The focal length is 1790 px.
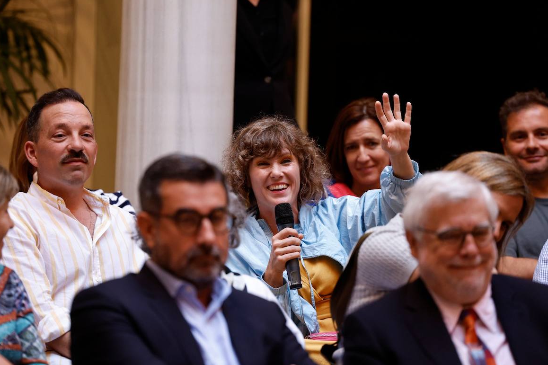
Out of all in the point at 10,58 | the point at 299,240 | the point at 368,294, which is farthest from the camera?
the point at 10,58

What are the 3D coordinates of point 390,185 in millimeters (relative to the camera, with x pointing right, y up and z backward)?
(433, -12, -6679)

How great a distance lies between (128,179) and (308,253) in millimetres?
1793

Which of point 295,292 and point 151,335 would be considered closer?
point 151,335

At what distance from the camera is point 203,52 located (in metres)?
8.16

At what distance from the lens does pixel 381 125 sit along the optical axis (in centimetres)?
884

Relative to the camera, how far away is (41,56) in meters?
9.92

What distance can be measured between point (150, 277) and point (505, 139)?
4.97 m

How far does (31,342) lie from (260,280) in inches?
39.7

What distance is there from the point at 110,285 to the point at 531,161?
474cm

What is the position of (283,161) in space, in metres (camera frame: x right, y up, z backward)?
(0.04, 0.08, -7.23)

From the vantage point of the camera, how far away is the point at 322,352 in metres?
5.34

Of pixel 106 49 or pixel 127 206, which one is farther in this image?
pixel 106 49

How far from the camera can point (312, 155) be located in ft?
24.7

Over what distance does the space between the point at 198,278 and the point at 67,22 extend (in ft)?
23.0

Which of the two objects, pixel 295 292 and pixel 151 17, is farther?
pixel 151 17

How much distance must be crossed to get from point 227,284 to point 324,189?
3061 millimetres

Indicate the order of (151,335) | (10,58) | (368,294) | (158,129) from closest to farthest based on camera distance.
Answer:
(151,335), (368,294), (158,129), (10,58)

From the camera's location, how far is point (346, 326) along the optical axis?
175 inches

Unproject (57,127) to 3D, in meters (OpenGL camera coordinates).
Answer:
(-0.81, 0.21, -6.72)

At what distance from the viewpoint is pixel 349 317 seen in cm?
443

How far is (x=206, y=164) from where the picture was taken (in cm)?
439

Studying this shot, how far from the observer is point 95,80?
11.2 m
